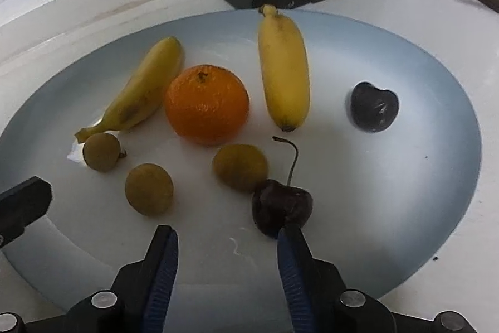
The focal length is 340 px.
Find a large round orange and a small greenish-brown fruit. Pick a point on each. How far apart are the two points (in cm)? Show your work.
Large round orange: at (208, 101), depth ≈ 18.1 cm
Small greenish-brown fruit: at (148, 184), depth ≈ 17.0 cm
Difference across the image ≈ 5.2 cm
Depth difference = 18.1 - 17.0 = 1.1 cm
Distance = √(difference across the image² + depth difference²) = √(5.2² + 1.1²) = 5.3 cm
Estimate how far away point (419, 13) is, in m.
0.27
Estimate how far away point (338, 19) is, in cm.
23.4
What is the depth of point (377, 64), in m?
0.22
